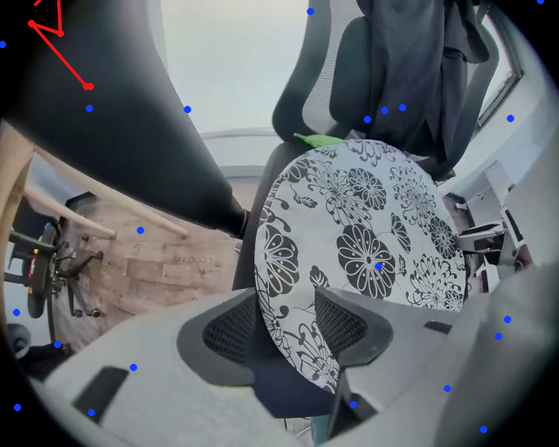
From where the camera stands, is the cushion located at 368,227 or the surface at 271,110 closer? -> The cushion located at 368,227
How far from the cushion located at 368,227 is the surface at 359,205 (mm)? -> Roughly 33 mm
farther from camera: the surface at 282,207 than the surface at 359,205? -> No
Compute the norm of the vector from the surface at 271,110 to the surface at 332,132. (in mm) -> Roughly 676 mm
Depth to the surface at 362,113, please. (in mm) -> Roughly 173 mm
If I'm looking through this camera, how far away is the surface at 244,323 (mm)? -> Roughly 88 mm
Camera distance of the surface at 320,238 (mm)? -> Roughly 137 mm
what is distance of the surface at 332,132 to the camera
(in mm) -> Roughly 223 mm
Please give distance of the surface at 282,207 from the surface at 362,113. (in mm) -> Roughly 232 mm
